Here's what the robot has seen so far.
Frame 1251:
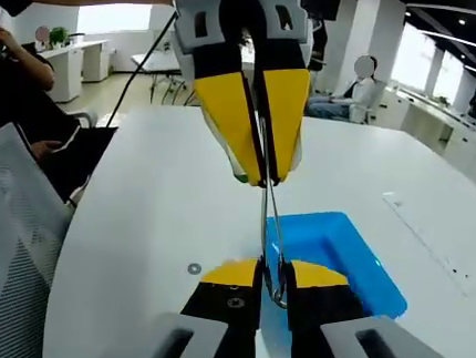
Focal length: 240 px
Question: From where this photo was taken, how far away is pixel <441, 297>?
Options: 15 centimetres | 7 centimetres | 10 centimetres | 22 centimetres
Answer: 22 centimetres

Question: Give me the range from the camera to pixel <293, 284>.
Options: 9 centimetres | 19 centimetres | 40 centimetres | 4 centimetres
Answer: 9 centimetres

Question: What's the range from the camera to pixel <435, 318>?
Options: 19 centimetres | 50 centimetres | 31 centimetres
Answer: 19 centimetres

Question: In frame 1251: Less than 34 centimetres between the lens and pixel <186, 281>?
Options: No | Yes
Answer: Yes

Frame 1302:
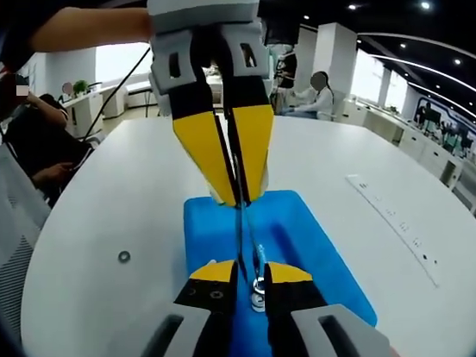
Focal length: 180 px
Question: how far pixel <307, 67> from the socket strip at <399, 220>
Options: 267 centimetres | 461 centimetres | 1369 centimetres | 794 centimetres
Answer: 461 centimetres

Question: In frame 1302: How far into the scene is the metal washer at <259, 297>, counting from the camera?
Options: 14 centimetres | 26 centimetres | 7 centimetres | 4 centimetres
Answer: 14 centimetres

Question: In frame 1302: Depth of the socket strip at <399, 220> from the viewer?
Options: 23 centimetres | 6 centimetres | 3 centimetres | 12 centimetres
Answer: 23 centimetres

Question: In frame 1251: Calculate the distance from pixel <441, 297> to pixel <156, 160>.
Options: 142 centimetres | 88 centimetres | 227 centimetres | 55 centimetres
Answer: 55 centimetres

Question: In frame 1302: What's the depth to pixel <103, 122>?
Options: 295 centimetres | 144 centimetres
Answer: 295 centimetres

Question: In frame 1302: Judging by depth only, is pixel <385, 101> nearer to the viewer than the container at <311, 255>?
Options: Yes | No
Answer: No

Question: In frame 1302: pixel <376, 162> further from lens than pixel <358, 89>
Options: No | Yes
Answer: No

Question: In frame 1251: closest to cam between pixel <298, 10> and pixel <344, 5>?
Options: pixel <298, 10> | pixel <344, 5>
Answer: pixel <298, 10>

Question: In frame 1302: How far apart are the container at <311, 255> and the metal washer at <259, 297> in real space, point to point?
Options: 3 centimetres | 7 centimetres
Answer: 7 centimetres

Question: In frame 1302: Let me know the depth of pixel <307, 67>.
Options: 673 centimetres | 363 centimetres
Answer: 363 centimetres

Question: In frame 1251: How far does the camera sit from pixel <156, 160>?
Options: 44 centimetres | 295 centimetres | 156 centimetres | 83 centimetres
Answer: 44 centimetres

